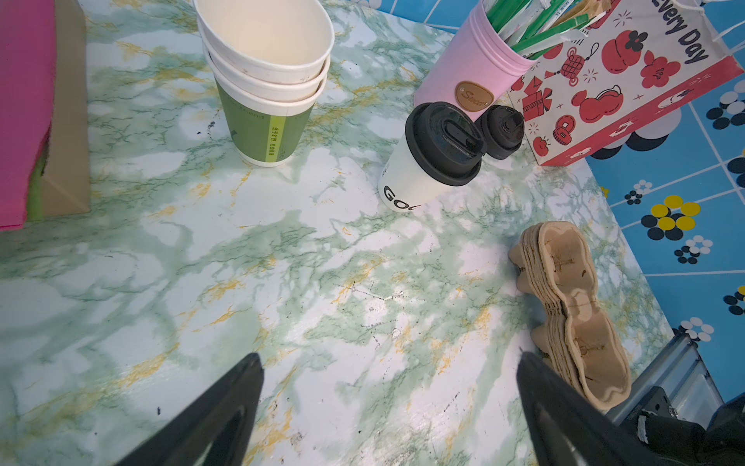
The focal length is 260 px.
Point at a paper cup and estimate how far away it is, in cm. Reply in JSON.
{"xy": [272, 37], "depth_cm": 22.6}
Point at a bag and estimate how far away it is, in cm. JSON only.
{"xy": [653, 57], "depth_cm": 38.5}
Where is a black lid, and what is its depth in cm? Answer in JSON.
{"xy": [443, 136], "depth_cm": 24.9}
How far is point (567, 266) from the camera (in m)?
0.392
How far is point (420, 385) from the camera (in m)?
0.282
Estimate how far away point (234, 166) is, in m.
0.275
